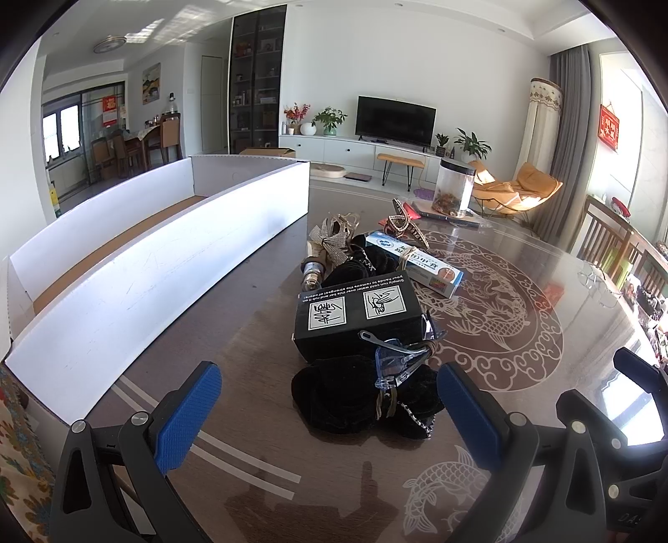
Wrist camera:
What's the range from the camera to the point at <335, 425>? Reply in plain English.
Roughly 15.3 cm.
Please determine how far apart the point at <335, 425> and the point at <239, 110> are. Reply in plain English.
About 374.3 cm.
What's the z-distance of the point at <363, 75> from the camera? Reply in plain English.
212.9 cm or so.
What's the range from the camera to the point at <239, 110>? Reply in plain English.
Close to 268.8 cm.
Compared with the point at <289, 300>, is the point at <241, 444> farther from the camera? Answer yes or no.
no
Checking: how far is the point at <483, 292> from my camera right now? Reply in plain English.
Maybe 31.2 cm.
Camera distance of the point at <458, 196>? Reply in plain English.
Somewhere near 47.3 cm.
